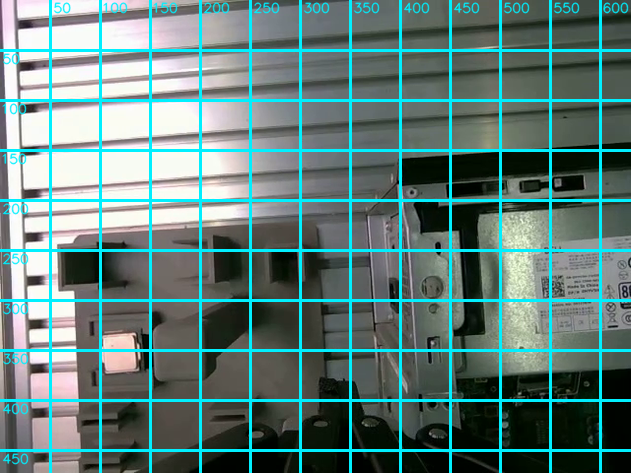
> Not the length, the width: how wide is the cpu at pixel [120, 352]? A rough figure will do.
About 3 cm.
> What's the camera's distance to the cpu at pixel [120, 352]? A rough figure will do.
About 33 cm.
